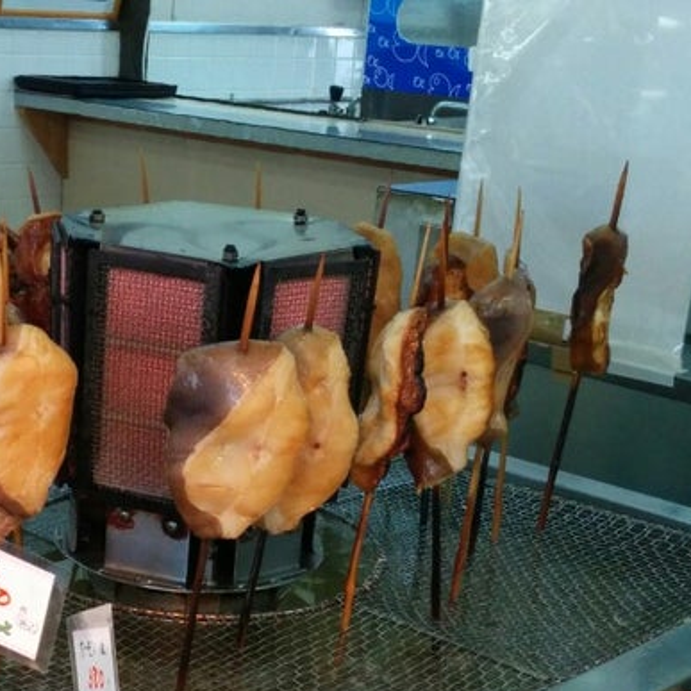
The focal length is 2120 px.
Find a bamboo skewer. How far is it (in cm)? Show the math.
Location: (208, 543)
Opposite edges: (179, 690), (258, 265)
Span in the image = √((258 - 179)² + (690 - 265)²) = 432 px
Actual span ≈ 29.7 cm
Depth = focal length · actual span / span in the image = 2120 · 29.7 / 432 = 145.8 cm
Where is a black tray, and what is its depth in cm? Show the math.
Location: (95, 86)
Opposite edges: (15, 81), (174, 91)
Span in the image = √((174 - 15)² + (91 - 81)²) = 159 px
Actual span ≈ 30.1 cm
Depth = focal length · actual span / span in the image = 2120 · 30.1 / 159 = 401.3 cm
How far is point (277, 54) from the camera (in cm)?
452.5
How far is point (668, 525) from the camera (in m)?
1.866
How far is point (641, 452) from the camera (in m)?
2.424
